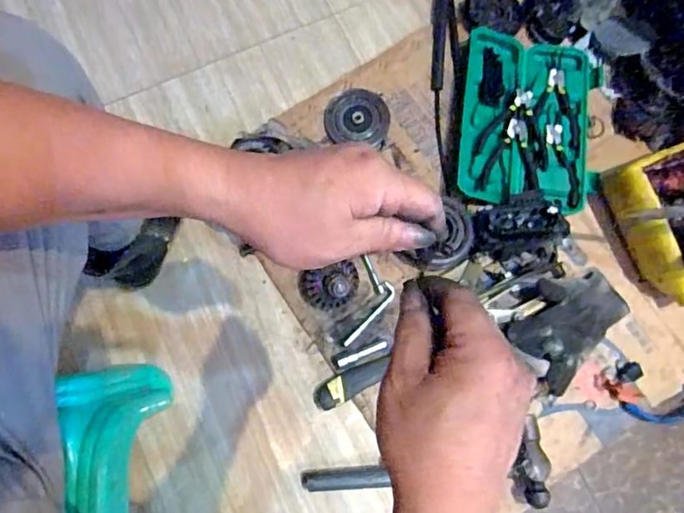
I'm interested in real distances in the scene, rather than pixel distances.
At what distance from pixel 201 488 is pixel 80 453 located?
0.240 meters

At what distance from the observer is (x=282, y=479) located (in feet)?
2.511

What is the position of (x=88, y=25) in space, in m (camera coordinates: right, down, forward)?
(-0.438, -0.398, 0.910)

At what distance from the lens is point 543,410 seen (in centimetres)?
79.3

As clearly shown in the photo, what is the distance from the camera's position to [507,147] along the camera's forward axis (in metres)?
0.863

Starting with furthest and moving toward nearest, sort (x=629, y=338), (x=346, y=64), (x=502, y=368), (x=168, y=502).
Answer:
(x=346, y=64)
(x=629, y=338)
(x=168, y=502)
(x=502, y=368)

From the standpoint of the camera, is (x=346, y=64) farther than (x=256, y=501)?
Yes

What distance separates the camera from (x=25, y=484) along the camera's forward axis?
0.422m

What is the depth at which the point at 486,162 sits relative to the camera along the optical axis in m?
0.853

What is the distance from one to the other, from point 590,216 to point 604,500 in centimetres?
41.5

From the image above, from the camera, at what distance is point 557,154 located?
2.857ft

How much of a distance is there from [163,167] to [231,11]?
0.752 meters

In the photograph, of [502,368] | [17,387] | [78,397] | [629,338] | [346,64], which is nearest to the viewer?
[502,368]

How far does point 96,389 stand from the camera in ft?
2.041

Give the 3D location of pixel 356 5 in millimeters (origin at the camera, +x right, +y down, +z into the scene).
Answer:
(25, -442, 947)

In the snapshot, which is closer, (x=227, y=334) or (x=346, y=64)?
(x=227, y=334)

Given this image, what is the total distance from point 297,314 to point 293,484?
24.1 cm

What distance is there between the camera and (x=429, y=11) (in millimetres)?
962

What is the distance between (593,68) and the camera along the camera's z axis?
3.035 feet

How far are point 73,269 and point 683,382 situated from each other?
2.776ft

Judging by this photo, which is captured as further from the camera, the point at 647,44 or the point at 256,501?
the point at 647,44

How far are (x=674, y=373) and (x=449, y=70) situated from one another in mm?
589

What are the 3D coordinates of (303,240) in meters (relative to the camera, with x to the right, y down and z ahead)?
(-0.021, -0.009, 0.287)
